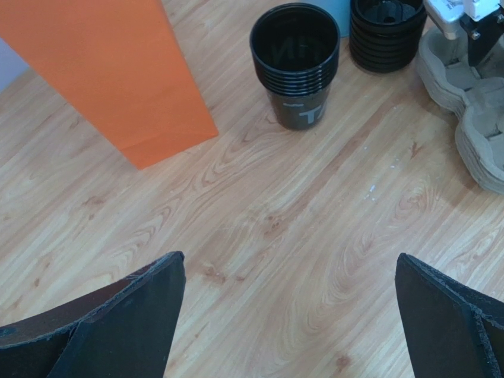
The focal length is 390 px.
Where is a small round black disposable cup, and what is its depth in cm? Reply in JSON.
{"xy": [294, 40], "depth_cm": 42.8}
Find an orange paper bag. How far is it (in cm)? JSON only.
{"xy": [99, 46], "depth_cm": 31.5}
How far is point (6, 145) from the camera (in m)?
0.512
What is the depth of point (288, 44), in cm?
42.9
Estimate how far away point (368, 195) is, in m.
0.457
